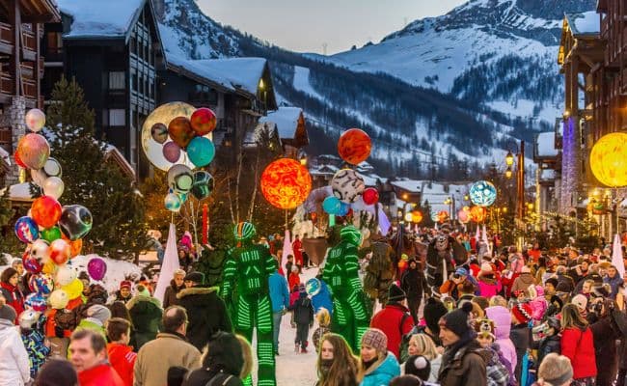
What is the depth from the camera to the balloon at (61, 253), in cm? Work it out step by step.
Opposite edges: (60, 239), (60, 265)
Physical size parallel to the image plane: about 36.1 cm
Size in pixels = 265 - 239 = 26 px
Focal length: about 1130 px
Depth = focal length * physical size / size in pixels = 1130 * 36.1 / 26 = 1569.0 cm
